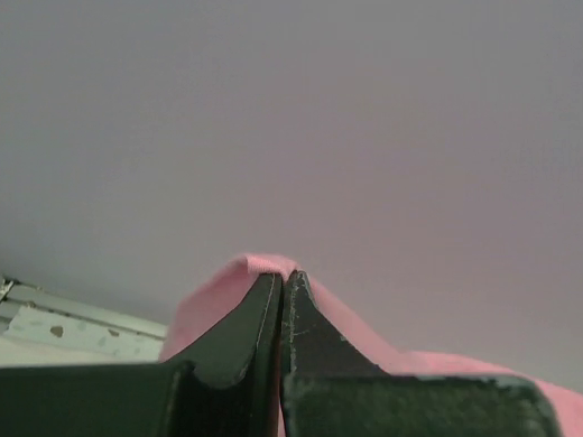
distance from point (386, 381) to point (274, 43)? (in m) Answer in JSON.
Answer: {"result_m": 0.369}
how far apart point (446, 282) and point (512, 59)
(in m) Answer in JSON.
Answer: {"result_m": 0.291}
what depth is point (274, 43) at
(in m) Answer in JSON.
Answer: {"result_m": 0.365}
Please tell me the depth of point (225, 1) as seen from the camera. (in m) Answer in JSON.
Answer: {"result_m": 0.347}
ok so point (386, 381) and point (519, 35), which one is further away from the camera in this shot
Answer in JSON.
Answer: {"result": "point (519, 35)"}
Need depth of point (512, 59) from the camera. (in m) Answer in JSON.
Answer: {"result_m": 0.347}
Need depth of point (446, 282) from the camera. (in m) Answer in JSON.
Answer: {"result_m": 0.546}
